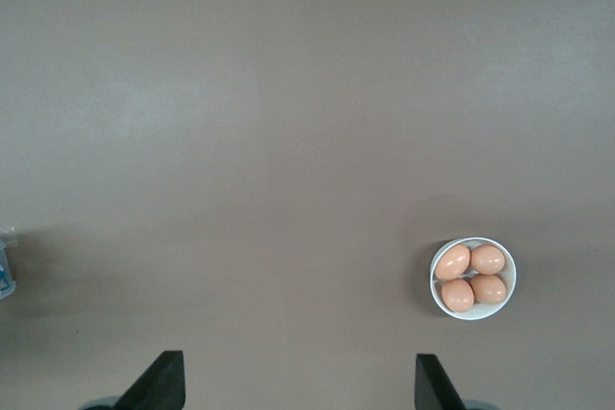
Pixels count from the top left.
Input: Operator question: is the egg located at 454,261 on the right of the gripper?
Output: yep
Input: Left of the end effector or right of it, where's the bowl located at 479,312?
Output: Should be right.
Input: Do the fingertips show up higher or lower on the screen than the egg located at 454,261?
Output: The fingertips are lower in the photo.
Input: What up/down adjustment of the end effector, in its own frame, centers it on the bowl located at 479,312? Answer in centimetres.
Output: Go 11.6 cm down.
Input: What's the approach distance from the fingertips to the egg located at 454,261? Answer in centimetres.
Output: 37.3 cm or so.
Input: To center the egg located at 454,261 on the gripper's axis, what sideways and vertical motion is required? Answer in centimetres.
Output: You'd move 18.7 cm right and 4.4 cm down.
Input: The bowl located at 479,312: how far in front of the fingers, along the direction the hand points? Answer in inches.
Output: 14.6 in ahead.
